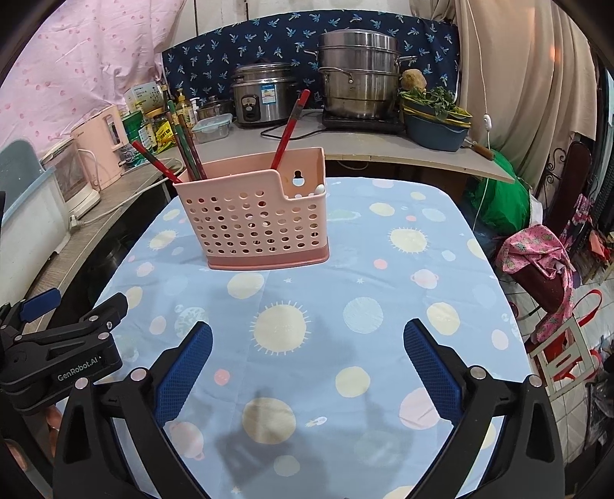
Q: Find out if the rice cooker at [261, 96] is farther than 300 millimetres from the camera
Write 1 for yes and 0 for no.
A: 1
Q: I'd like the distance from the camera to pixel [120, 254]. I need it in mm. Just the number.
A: 527
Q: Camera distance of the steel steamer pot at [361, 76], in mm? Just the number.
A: 555
